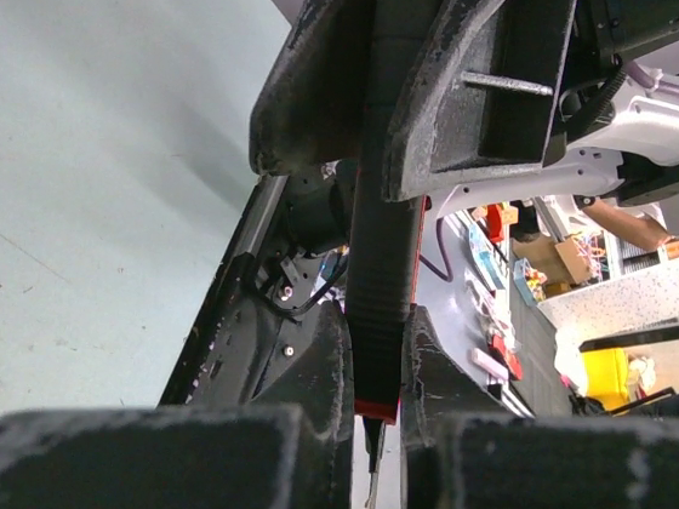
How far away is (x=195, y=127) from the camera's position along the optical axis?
0.488 m

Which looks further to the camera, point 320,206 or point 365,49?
point 320,206

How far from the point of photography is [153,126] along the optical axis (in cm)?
45.1

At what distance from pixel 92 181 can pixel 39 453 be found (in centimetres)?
40.1

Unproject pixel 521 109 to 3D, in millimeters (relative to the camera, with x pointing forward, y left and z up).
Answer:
(127, -46, 37)

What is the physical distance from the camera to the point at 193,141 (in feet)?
1.583

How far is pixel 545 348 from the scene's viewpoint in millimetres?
3813

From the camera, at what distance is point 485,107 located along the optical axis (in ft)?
0.423

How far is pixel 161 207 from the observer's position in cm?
43.8

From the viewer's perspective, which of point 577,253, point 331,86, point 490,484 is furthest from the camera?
point 577,253

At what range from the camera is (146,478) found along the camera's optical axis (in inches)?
1.30

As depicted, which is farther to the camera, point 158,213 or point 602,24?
point 158,213

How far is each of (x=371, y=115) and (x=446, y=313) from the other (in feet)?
2.295

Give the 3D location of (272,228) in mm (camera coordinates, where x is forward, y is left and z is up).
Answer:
(523, 65, 26)

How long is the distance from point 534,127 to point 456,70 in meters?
0.035

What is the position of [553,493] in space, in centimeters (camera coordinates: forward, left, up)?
(3.0, -1.3, -1.4)

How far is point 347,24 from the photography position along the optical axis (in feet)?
0.365

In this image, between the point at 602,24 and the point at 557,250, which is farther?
the point at 557,250

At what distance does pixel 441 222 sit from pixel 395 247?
29.88 inches

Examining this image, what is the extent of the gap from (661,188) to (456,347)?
423 millimetres

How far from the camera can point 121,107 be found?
43.2 centimetres

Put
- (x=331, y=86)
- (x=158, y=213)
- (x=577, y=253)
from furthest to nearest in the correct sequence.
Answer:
1. (x=577, y=253)
2. (x=158, y=213)
3. (x=331, y=86)

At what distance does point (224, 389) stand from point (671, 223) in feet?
3.059
